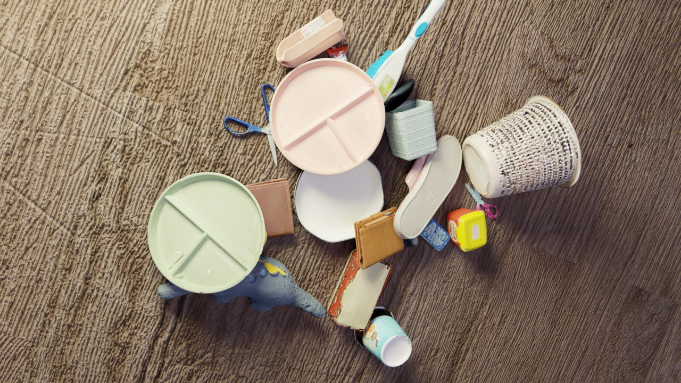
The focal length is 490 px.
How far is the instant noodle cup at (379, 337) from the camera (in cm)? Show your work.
Edges: (368, 322), (409, 358)
True span ≈ 12.4 cm
Span in pixels = √((409 − 368)² + (358 − 322)²) = 55 px
Distance from the camera = focal length × true span / span in pixels = 490 × 12.4 / 55 = 110.5 cm
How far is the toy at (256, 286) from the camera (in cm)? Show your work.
Edges: (157, 289), (324, 308)
True span ≈ 34.6 cm
Span in pixels = √((324 − 157)² + (308 − 289)²) = 168 px
Distance from the camera = focal length × true span / span in pixels = 490 × 34.6 / 168 = 100.9 cm
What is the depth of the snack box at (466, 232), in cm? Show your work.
Edges: (466, 208), (466, 251)
True span ≈ 10.4 cm
Span in pixels = 251 − 208 = 43 px
Distance from the camera = focal length × true span / span in pixels = 490 × 10.4 / 43 = 118.5 cm
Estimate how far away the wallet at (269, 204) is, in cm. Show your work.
Edges: (267, 181), (277, 236)
True span ≈ 11.7 cm
Span in pixels = √((277 − 267)² + (236 − 181)²) = 56 px
Distance from the camera = focal length × true span / span in pixels = 490 × 11.7 / 56 = 102.4 cm
